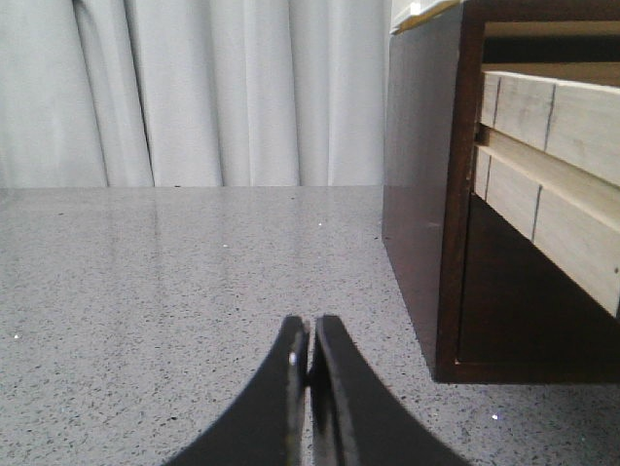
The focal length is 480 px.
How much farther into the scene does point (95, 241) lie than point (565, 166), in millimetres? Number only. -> 358
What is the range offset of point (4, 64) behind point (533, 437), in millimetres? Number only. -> 433
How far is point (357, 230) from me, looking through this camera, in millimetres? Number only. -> 549
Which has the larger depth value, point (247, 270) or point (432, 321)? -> point (247, 270)
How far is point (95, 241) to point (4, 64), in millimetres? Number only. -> 358
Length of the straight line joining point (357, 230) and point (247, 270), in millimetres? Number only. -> 158
